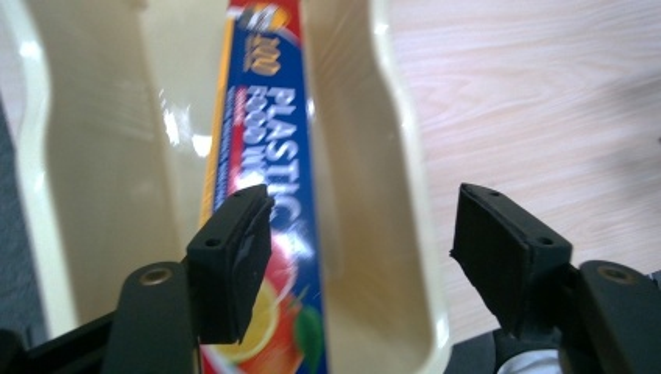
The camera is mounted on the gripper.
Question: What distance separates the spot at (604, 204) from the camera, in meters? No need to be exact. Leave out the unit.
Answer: 0.38

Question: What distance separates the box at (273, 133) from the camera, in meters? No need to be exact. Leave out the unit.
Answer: 0.18

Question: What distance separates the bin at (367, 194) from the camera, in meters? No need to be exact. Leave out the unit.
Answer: 0.22

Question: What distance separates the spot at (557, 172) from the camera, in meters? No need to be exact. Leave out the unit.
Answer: 0.37

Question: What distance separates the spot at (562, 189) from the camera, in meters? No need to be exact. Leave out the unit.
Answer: 0.37

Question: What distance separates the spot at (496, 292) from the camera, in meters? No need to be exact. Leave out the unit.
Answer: 0.08

